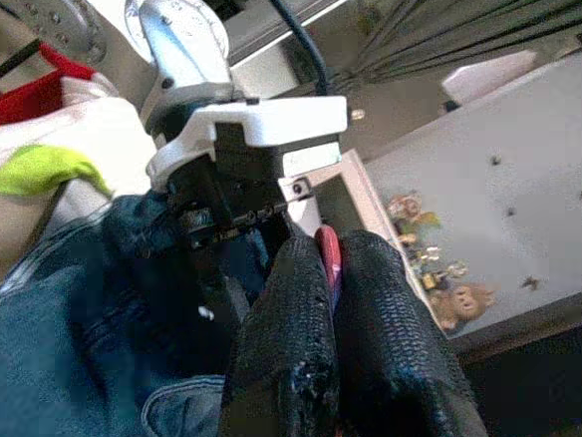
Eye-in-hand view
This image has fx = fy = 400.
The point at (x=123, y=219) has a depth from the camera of 285 millimeters.
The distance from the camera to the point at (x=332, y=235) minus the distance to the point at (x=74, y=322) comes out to -146 millimeters.
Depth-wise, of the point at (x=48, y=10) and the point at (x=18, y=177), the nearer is the point at (x=48, y=10).
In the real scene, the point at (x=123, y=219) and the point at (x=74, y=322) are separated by 79 millimeters, point to point.
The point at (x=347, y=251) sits 82 millimeters from the camera.
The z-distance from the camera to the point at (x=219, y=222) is 207 millimeters.
